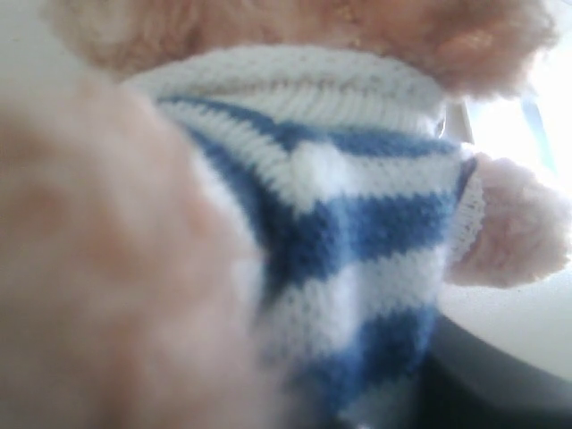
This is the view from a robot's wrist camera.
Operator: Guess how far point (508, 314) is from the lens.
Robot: 368 mm.
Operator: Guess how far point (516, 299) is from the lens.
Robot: 383 mm.
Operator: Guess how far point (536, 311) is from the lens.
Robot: 394 mm.
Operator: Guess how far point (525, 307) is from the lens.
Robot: 386 mm.
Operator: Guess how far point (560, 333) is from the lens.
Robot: 403 mm.
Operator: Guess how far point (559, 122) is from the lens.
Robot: 628 mm.
